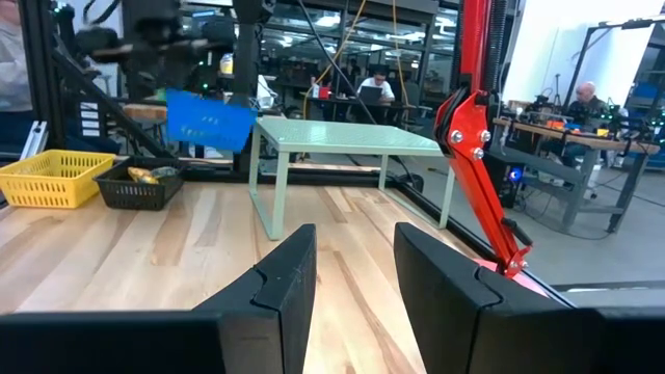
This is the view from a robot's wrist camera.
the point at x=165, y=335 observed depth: 0.03 m
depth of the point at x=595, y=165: 2.84 m
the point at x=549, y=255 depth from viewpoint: 2.50 m
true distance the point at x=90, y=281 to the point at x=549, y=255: 2.87 m
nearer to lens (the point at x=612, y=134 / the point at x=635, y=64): The point at x=612, y=134
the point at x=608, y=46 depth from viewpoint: 3.51 m
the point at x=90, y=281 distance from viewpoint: 0.38 m
